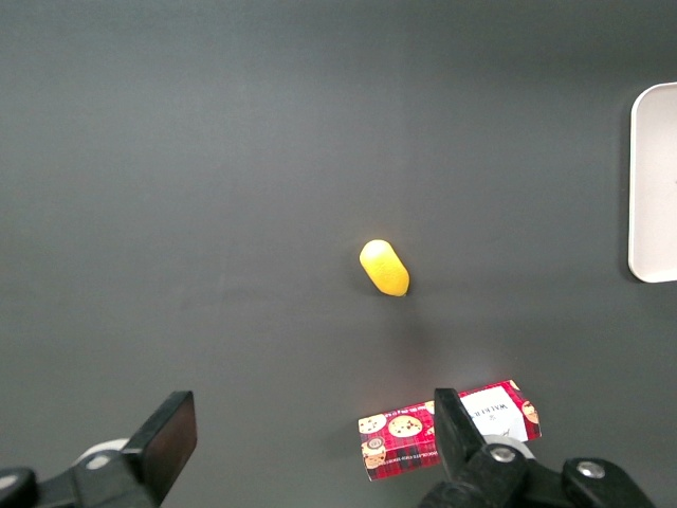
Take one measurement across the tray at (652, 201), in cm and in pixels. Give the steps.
Physical size ≈ 26.7 cm
Edge pixels: (652, 87), (652, 283)
Apparent size = 283 - 87 = 196 px
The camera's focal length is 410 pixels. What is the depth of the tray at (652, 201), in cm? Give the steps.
Distance = focal length * physical size / apparent size = 410 * 26.7 / 196 = 55.9 cm
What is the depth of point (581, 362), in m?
0.602
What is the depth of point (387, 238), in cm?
56.8
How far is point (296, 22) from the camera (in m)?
0.520
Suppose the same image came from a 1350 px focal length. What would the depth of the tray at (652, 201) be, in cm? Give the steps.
Distance = focal length * physical size / apparent size = 1350 * 26.7 / 196 = 183.9 cm
